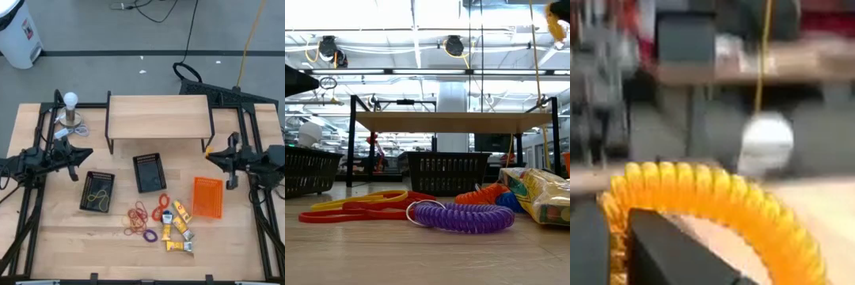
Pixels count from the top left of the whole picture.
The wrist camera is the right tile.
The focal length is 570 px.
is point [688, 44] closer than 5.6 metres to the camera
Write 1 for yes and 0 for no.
1

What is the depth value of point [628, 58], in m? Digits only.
2.324

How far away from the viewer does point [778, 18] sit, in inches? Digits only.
126.6

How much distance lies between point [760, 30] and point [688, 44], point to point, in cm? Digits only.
76.8

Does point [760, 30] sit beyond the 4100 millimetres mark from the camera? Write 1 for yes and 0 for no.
0

